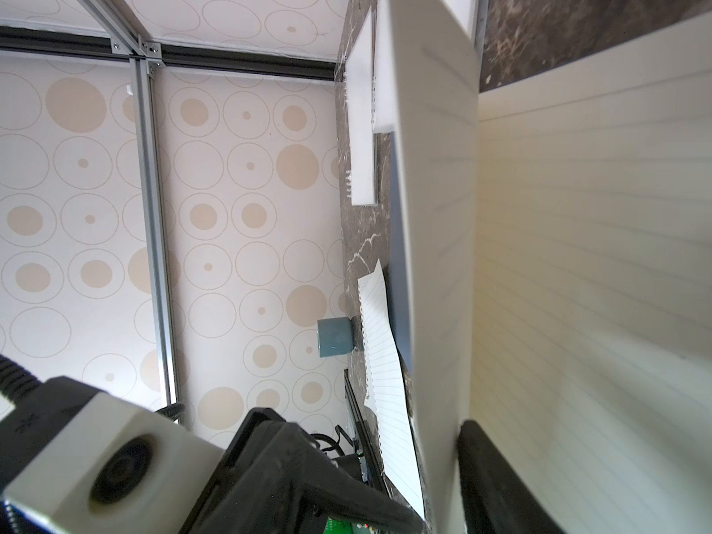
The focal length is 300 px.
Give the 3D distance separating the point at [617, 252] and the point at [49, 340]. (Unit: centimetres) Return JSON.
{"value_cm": 98.5}
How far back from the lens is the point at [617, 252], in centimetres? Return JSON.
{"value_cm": 9.0}
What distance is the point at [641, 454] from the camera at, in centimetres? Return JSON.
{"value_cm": 8.6}
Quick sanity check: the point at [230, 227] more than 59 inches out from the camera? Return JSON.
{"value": false}
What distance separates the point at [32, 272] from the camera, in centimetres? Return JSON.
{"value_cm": 69.4}
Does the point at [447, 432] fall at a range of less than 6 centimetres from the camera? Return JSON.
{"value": false}
